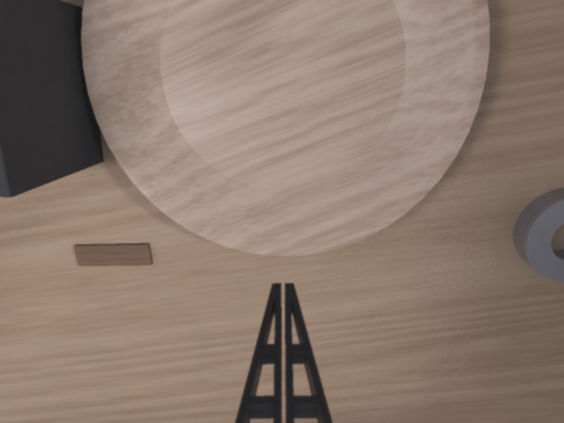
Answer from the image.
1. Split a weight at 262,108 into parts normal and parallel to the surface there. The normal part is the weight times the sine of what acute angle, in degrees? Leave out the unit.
90
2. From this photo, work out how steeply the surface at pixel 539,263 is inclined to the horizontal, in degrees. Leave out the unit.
0
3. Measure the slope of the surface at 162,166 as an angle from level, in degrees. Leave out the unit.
23
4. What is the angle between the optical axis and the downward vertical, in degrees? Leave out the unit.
19
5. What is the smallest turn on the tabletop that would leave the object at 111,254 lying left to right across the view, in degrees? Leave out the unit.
3
